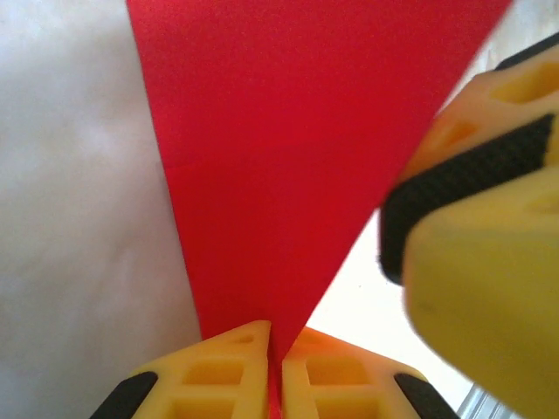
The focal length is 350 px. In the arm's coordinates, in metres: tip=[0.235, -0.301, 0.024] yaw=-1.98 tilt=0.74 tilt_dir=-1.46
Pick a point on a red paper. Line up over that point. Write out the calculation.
Red paper: pixel (239, 83)
Where the gripper would land: (254, 324)
Gap right in the picture ≈ -0.020 m
Gap up in the picture ≈ 0.061 m
Picture right, in the arm's axes = (cos(yaw), sin(yaw)) = (cos(-1.98), sin(-1.98)) = (-0.398, -0.917)
Picture up, in the arm's axes = (-sin(yaw), cos(yaw)) = (0.917, -0.398)
Move = gap right * picture right + gap up * picture up = -0.020 * (-0.398, -0.917) + 0.061 * (0.917, -0.398) = (0.064, -0.006) m
New position = tip + move = (0.235, -0.301) + (0.064, -0.006) = (0.299, -0.307) m
Length of the move = sqrt(0.064^2 + (-0.006)^2) = 0.064 m
Lined up to begin with (within 0.02 m)? 0.064 >= 0.02, so no
